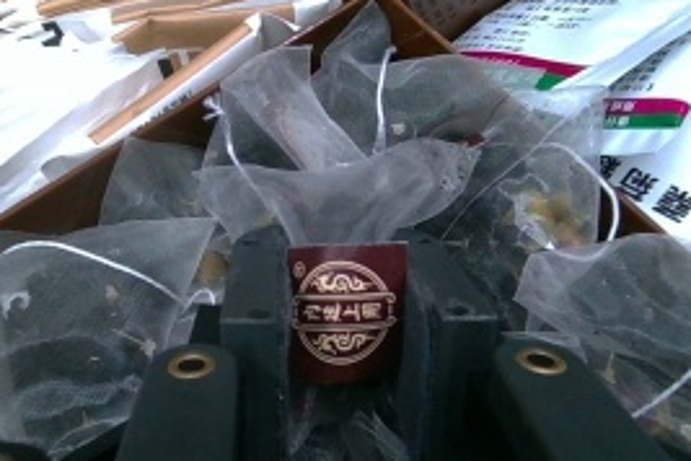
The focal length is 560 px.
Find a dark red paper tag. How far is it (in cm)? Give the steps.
Pixel: (348, 275)
Opposite edges: (346, 247), (346, 382)
Size in the image = 382 - 247 = 135 px
True size ≈ 1.9 cm
Depth = focal length · true size / size in the image = 560 · 1.9 / 135 = 7.9 cm
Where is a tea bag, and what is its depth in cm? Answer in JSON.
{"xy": [27, 371], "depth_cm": 10.0}
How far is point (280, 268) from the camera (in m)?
0.08
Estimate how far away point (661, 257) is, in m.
0.10
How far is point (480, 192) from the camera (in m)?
0.11
